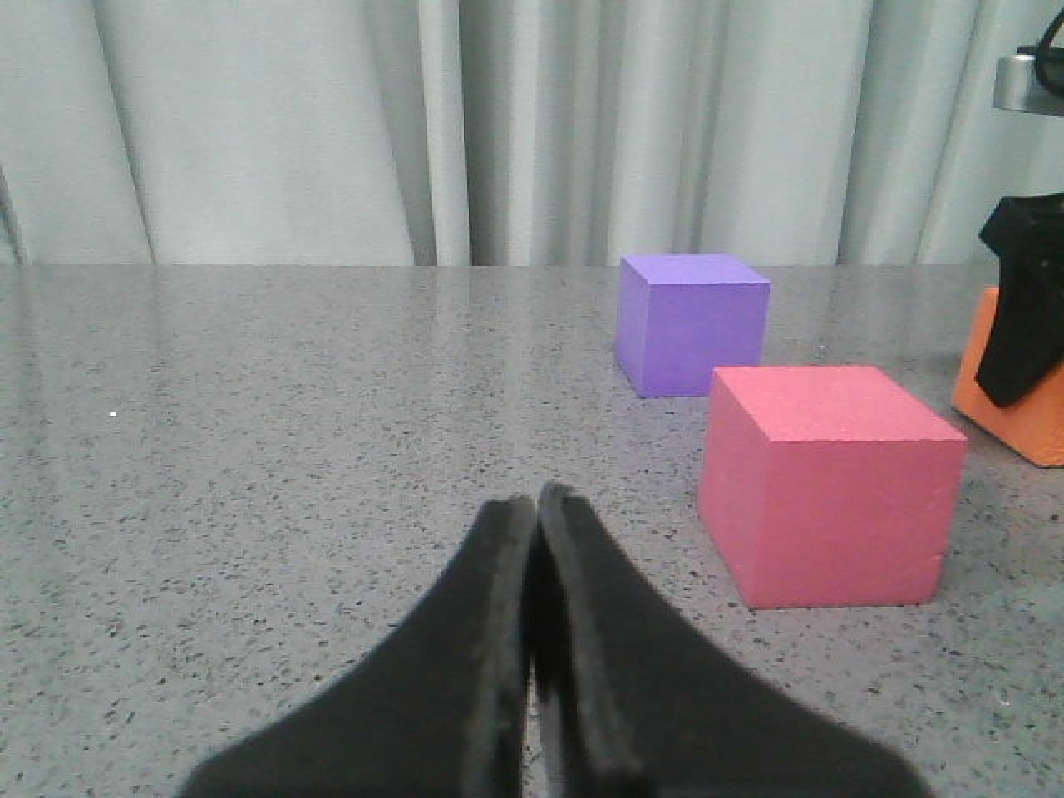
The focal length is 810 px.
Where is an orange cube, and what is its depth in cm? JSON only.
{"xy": [1028, 424], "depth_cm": 35.5}
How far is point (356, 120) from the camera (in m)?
0.612
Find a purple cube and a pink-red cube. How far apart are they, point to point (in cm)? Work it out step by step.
Purple cube: pixel (692, 311), depth ≈ 39.7 cm
Pink-red cube: pixel (828, 486), depth ≈ 24.3 cm
Offset across the image ≈ 6.2 cm
Depth offset = 39.7 − 24.3 = 15.4 cm
Distance = √(offset across the image² + depth offset²) = √(6.2² + 15.4²) = 16.6 cm
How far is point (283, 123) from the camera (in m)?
0.608
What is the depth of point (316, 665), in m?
0.229
